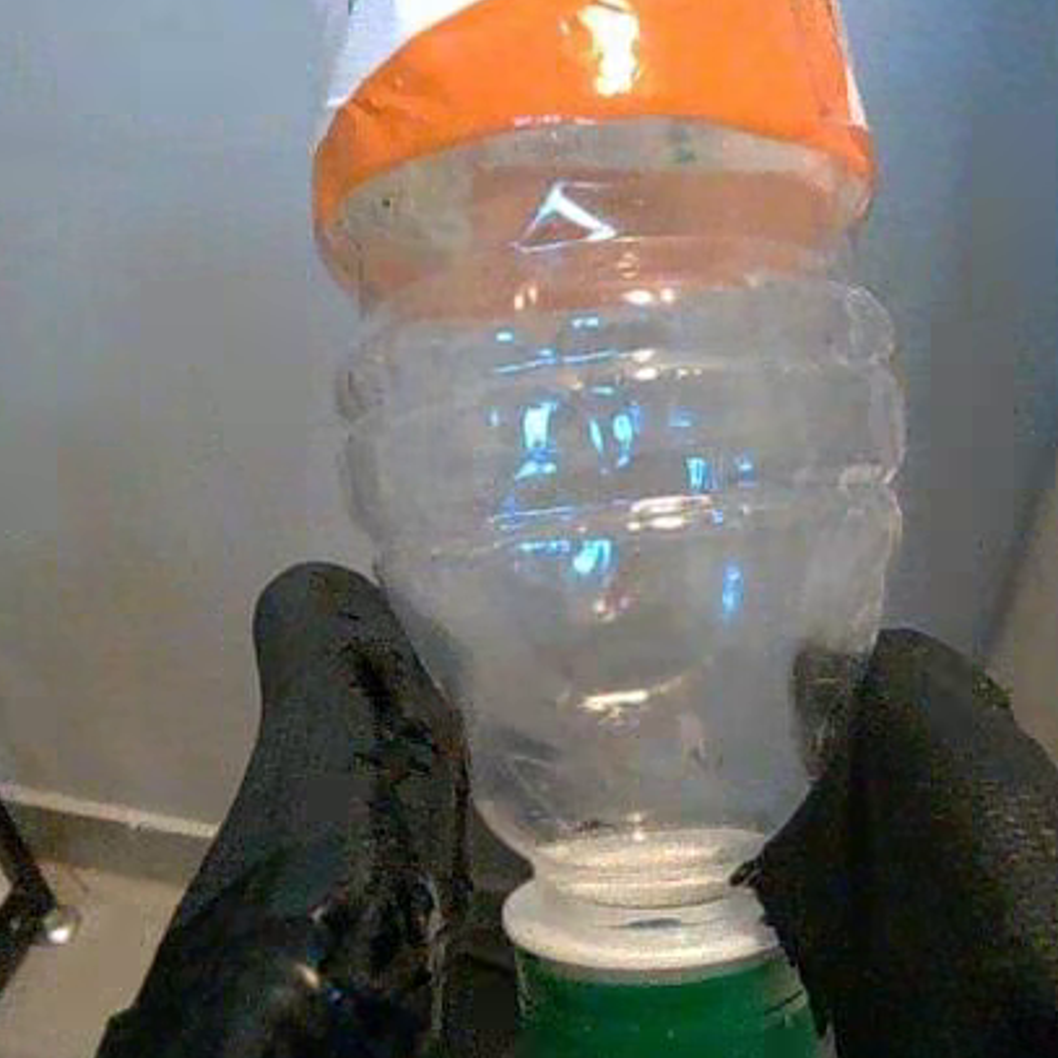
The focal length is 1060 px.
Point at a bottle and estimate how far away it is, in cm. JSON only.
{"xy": [622, 404], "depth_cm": 7.4}
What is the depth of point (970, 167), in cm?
47.5
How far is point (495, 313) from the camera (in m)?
0.076
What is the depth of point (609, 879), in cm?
8.1
